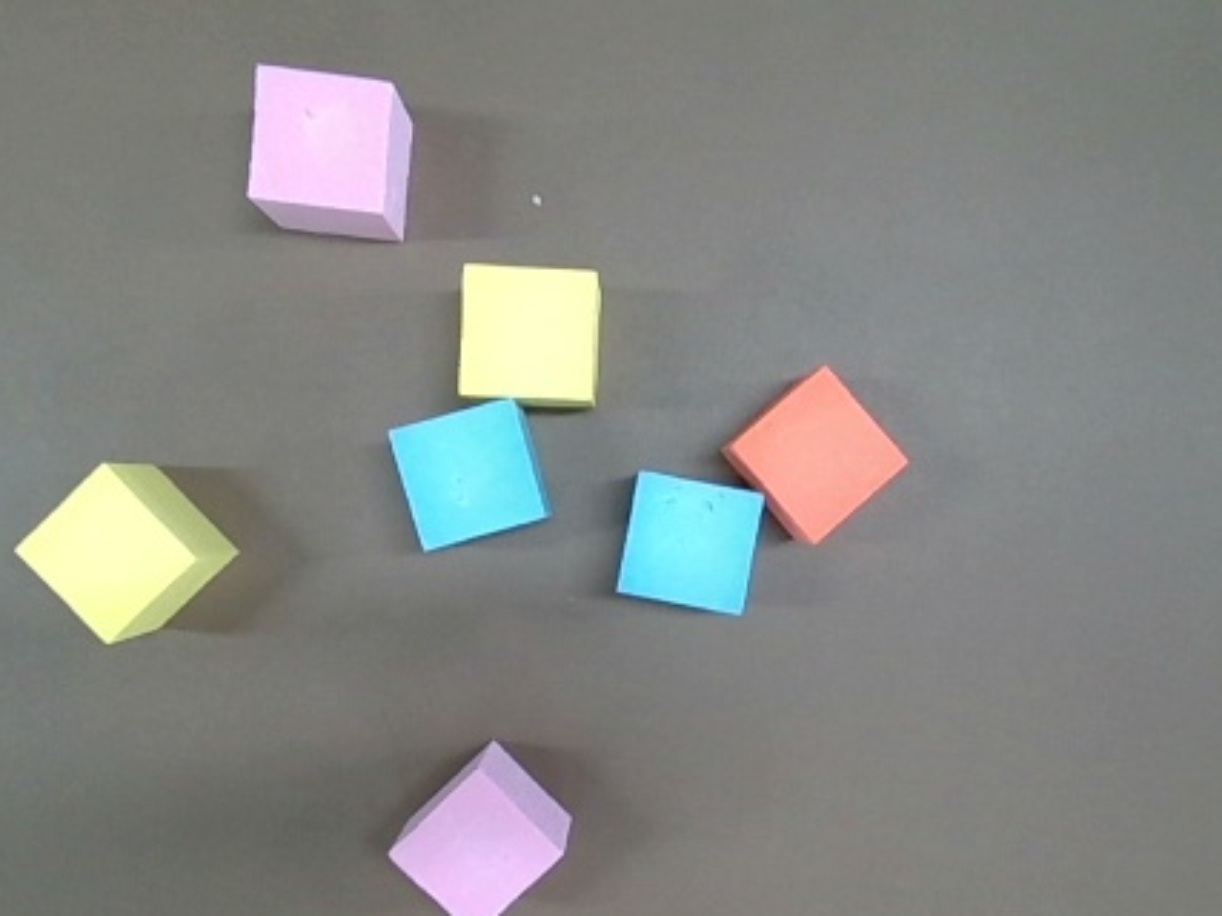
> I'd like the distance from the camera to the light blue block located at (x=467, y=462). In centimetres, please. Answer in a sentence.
The light blue block located at (x=467, y=462) sits 51.9 cm from the camera.
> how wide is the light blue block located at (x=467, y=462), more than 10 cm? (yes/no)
No
